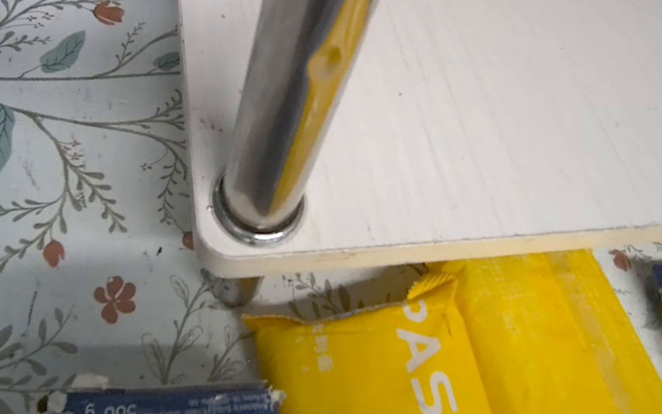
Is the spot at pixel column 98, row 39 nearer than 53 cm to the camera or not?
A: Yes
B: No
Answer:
A: Yes
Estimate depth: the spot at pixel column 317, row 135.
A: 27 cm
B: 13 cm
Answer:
B: 13 cm
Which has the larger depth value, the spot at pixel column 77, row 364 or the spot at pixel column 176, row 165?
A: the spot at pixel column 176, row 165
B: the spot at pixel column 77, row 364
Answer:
A: the spot at pixel column 176, row 165
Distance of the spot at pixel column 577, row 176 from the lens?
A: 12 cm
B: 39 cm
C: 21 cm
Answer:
C: 21 cm
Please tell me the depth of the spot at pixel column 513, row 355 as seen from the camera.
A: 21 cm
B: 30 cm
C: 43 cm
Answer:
A: 21 cm
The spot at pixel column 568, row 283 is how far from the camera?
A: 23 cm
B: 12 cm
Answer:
A: 23 cm
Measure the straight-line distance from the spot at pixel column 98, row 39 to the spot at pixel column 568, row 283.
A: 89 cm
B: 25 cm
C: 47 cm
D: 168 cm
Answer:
B: 25 cm
